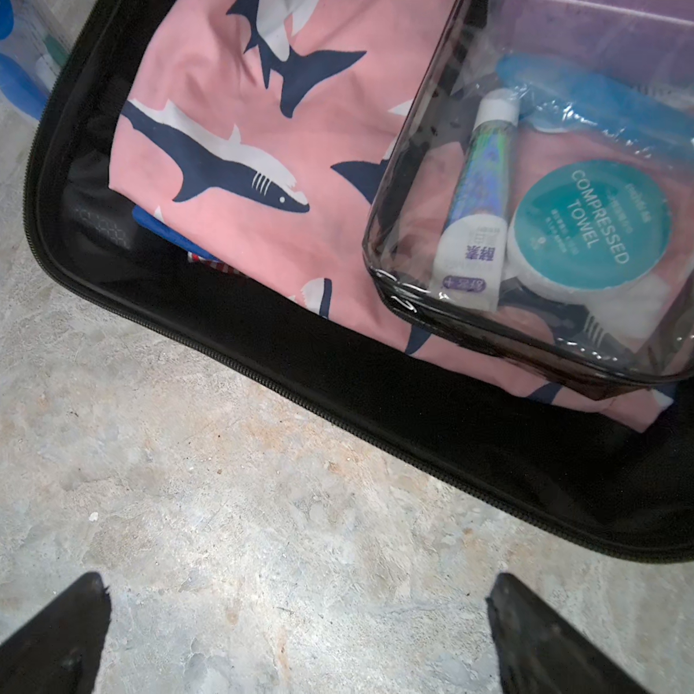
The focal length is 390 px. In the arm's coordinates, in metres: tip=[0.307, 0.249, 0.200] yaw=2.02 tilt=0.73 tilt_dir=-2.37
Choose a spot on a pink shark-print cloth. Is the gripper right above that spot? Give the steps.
Pink shark-print cloth: pixel (276, 88)
Spot straight below the gripper: (359, 509)
Error right in the image ~ -0.028 m
Error up in the image ~ 0.236 m
Image right, in the arm's axes = (cos(yaw), sin(yaw)) = (cos(2.02), sin(2.02)) = (-0.434, 0.901)
Image up, in the arm's axes = (-sin(yaw), cos(yaw)) = (-0.901, -0.434)
Move = error right * image right + error up * image up = -0.028 * (-0.434, 0.901) + 0.236 * (-0.901, -0.434) = (-0.200, -0.128) m
New position = tip + move = (0.307, 0.249) + (-0.200, -0.128) = (0.107, 0.121) m
Length of the move = sqrt((-0.200)**2 + (-0.128)**2) = 0.237 m
Lined up (within 0.02 m)? 0.237 >= 0.02, so no
